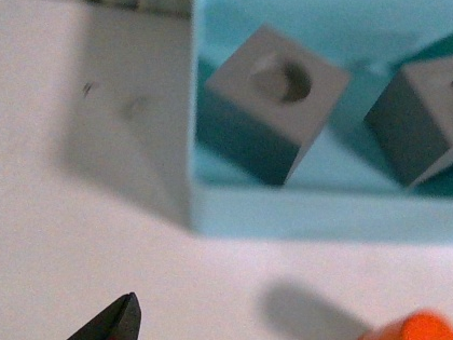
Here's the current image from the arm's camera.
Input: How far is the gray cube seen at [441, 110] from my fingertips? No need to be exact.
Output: 0.33 m
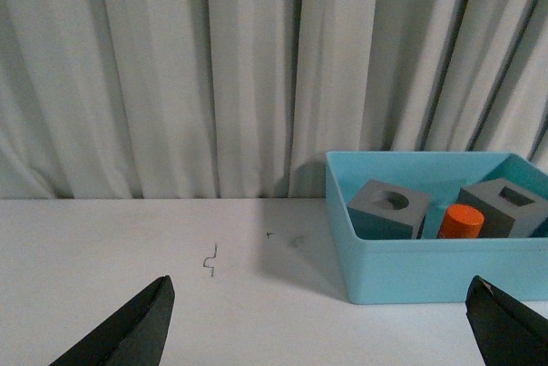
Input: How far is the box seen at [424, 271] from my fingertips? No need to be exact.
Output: 0.35 m
